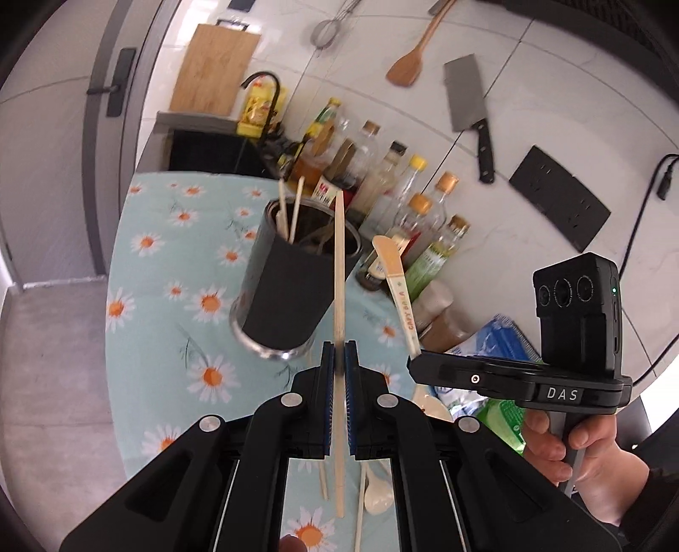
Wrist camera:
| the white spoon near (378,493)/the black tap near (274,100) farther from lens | the black tap |
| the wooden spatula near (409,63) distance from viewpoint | 450 mm |
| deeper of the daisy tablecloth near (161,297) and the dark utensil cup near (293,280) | the daisy tablecloth |
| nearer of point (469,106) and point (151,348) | point (151,348) |
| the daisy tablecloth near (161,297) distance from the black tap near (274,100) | 813 mm |
